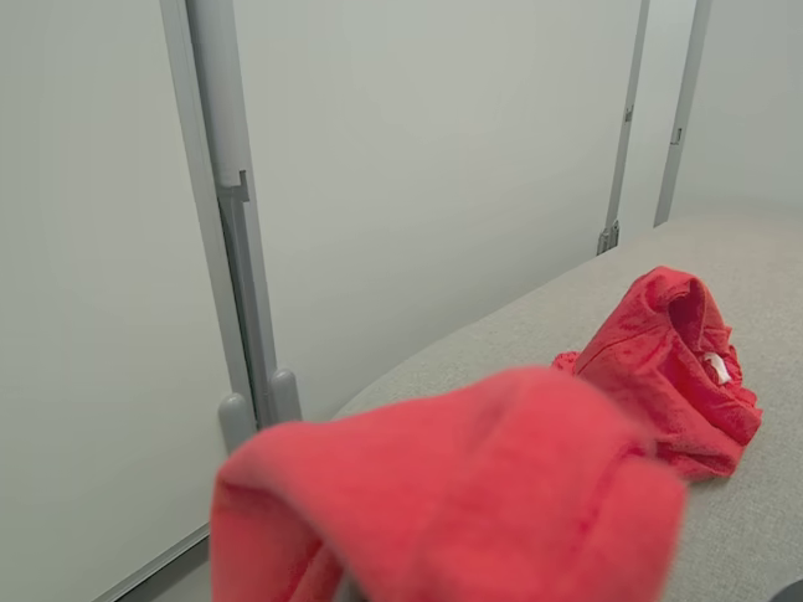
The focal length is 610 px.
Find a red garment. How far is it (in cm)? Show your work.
Pixel: (643, 363)
Edges: (613, 312), (754, 433)
Apparent size = sqrt((754 - 613)**2 + (433 - 312)**2) = 186 px
Actual size ~ 13.8 cm
Distance = focal length * actual size / apparent size = 610 * 13.8 / 186 = 45.3 cm
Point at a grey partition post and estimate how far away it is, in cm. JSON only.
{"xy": [675, 142], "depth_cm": 137.5}
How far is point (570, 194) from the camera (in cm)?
132.8
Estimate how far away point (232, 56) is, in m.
0.612
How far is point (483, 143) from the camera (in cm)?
100.3
